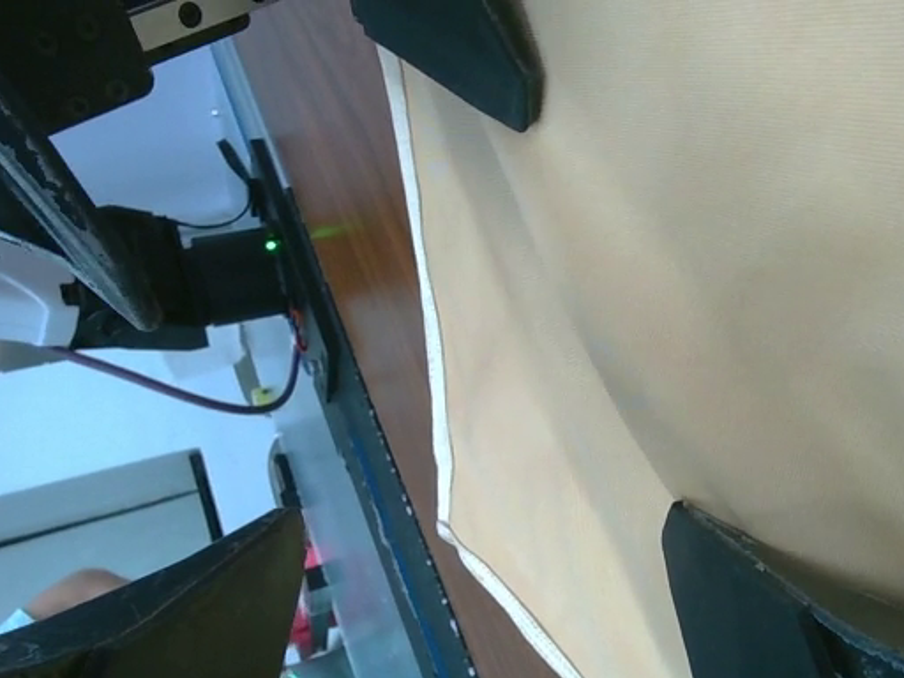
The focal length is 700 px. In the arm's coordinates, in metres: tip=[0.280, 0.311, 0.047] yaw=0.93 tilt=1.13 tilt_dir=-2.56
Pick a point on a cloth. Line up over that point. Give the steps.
Cloth: pixel (737, 290)
Spot straight below the gripper: (629, 472)
Gap right in the picture ~ 0.024 m
Gap up in the picture ~ 0.053 m
Picture right, in the arm's axes = (cos(yaw), sin(yaw)) = (cos(0.93), sin(0.93)) = (0.598, 0.802)
Picture up, in the arm's axes = (-sin(yaw), cos(yaw)) = (-0.802, 0.598)
Move = gap right * picture right + gap up * picture up = 0.024 * (0.598, 0.802) + 0.053 * (-0.802, 0.598) = (-0.028, 0.051) m
Target = tip + move = (0.280, 0.311) + (-0.028, 0.051) = (0.252, 0.362) m
Distance to move = sqrt((-0.028)**2 + 0.051**2) = 0.058 m
Lined up already (within 0.02 m)? 0.058 >= 0.02, so no
